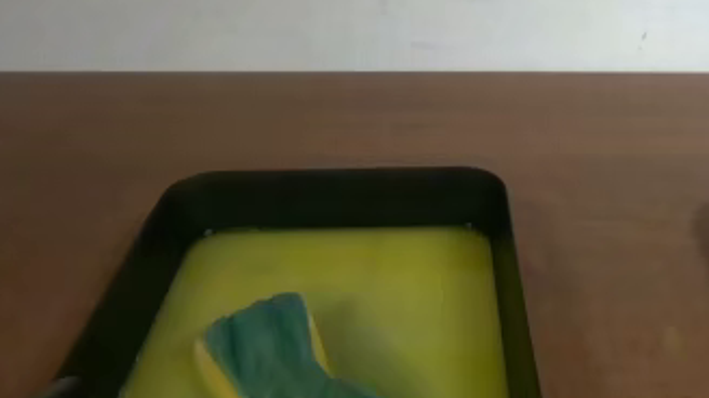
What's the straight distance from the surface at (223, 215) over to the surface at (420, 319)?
Straight line: 14.0 cm.
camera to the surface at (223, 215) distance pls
That's 42.4 cm.
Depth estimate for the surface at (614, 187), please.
I'd say 44.4 cm.
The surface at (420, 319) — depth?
Roughly 35.2 cm.
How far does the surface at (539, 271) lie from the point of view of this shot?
Looks like 38.0 cm.
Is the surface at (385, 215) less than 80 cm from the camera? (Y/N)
Y
